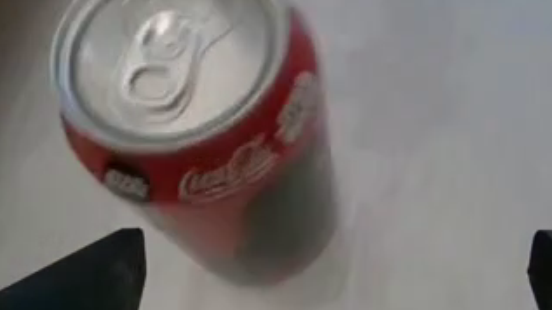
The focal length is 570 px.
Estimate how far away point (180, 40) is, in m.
0.120
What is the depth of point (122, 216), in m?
0.241
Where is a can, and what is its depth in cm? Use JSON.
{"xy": [185, 60], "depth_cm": 11.8}
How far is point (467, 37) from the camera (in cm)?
24.7
